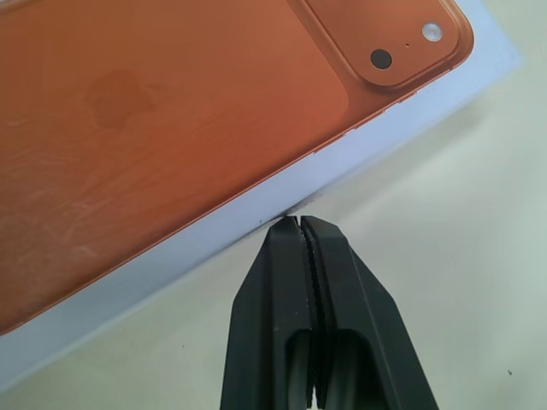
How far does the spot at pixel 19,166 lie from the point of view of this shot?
9.4cm.

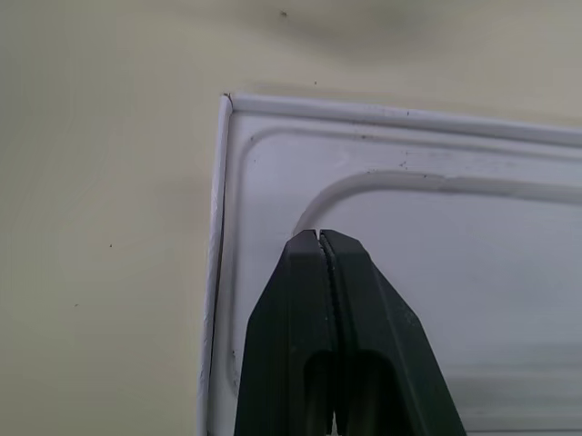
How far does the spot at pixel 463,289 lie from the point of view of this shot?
10.9cm.

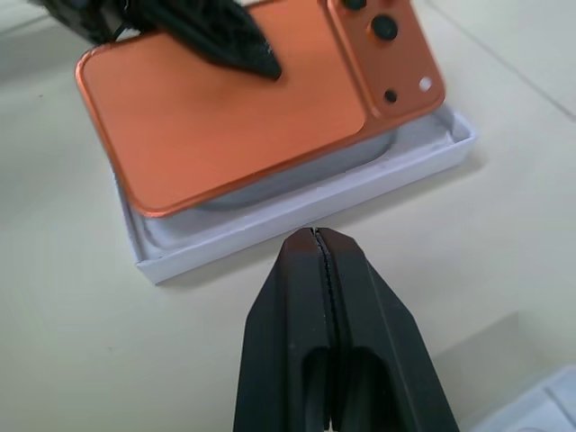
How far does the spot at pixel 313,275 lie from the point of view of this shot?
7.2cm.

